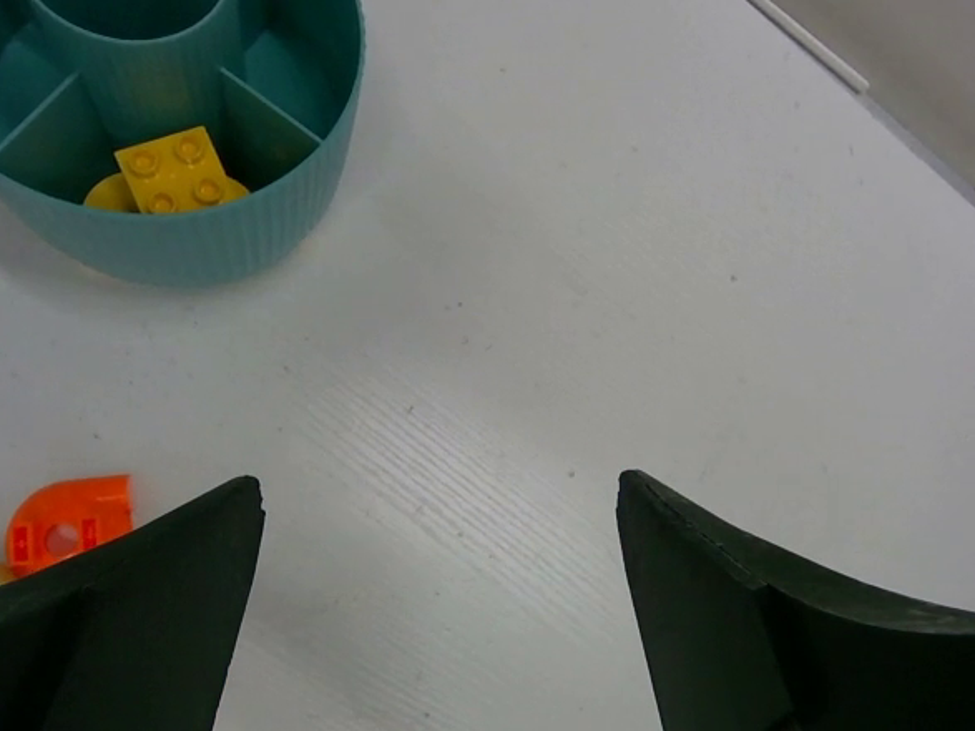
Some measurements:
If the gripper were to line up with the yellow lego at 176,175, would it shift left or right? Aligning the TCP with the yellow lego at 176,175 requires a shift to the left.
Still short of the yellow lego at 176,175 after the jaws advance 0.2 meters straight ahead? No
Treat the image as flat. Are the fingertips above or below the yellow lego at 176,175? In the image, the fingertips are below the yellow lego at 176,175.
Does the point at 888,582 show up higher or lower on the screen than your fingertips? In the image, the point at 888,582 appears lower than the fingertips.
